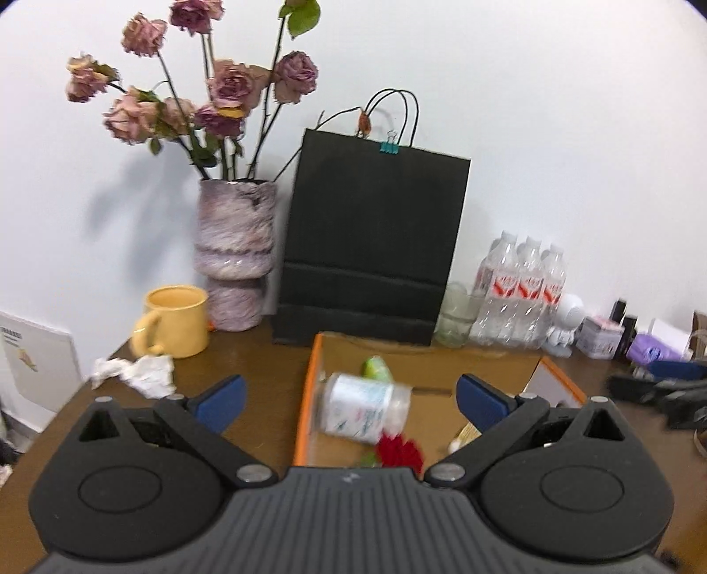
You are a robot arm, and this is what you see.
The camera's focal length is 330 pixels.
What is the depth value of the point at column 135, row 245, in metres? About 0.567 m from the camera.
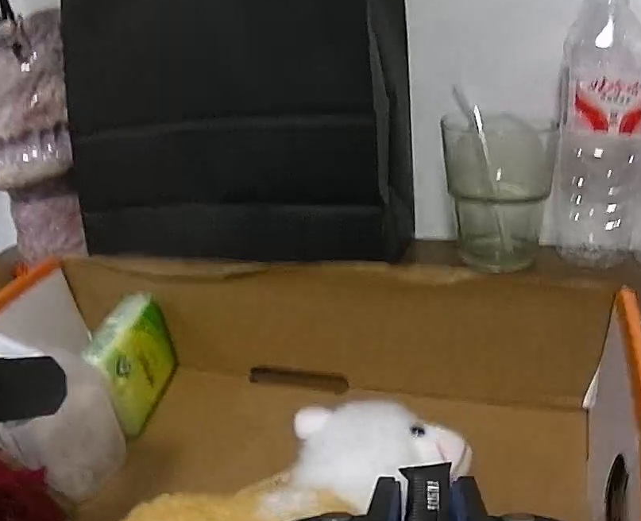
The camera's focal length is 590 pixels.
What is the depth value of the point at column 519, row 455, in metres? About 0.246 m from the camera.
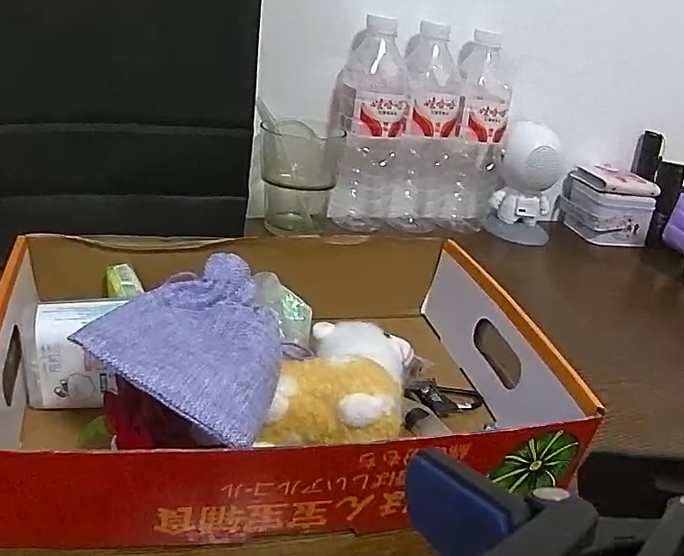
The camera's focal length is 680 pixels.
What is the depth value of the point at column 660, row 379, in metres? About 0.541 m from the camera.
